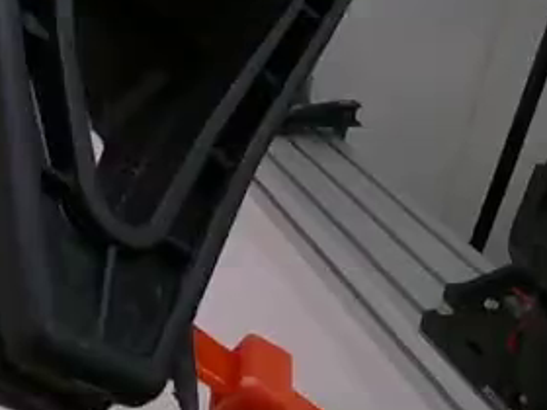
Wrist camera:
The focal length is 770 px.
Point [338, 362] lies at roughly 21.7 inches from the camera.
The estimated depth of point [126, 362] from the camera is 2.8 inches.
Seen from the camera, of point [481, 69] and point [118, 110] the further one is point [481, 69].
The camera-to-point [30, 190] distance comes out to 2.7 inches.
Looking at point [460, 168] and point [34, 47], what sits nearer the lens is point [34, 47].
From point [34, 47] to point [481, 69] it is 39.6 inches.
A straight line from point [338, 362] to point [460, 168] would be 23.8 inches long.
